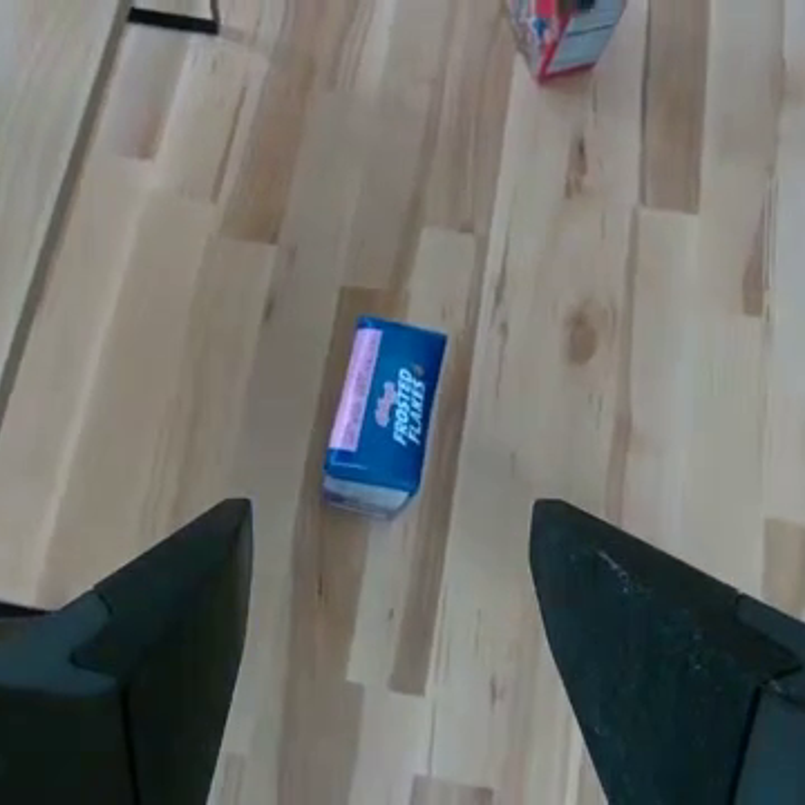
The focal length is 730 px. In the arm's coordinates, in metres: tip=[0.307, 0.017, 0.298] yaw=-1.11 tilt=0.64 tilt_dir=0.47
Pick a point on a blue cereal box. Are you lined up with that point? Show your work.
Blue cereal box: pixel (372, 468)
Where the gripper would land if it went straight down: (359, 604)
Error right in the picture ≈ 0.003 m
Error up in the picture ≈ 0.051 m
Picture right, in the arm's axes = (cos(yaw), sin(yaw)) = (cos(-1.11), sin(-1.11)) = (0.445, -0.896)
Picture up, in the arm's axes = (-sin(yaw), cos(yaw)) = (0.896, 0.445)
Move = error right * picture right + error up * picture up = 0.003 * (0.445, -0.896) + 0.051 * (0.896, 0.445) = (0.047, 0.020) m
New position = tip + move = (0.307, 0.017) + (0.047, 0.020) = (0.354, 0.037) m
Distance to move = sqrt(0.047^2 + 0.020^2) = 0.051 m
Lined up (within 0.02 m)? 0.051 >= 0.02, so no
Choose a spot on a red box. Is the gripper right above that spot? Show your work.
Red box: pixel (566, 36)
Where the gripper would land if it went straight down: (359, 604)
Error right in the picture ≈ 0.134 m
Error up in the picture ≈ 0.343 m
Picture right, in the arm's axes = (cos(yaw), sin(yaw)) = (cos(-1.11), sin(-1.11)) = (0.445, -0.896)
Picture up, in the arm's axes = (-sin(yaw), cos(yaw)) = (0.896, 0.445)
Move = error right * picture right + error up * picture up = 0.134 * (0.445, -0.896) + 0.343 * (0.896, 0.445) = (0.367, 0.033) m
New position = tip + move = (0.307, 0.017) + (0.367, 0.033) = (0.674, 0.050) m
Distance to move = sqrt(0.367^2 + 0.033^2) = 0.368 m
Lined up (within 0.02 m)? 0.368 >= 0.02, so no
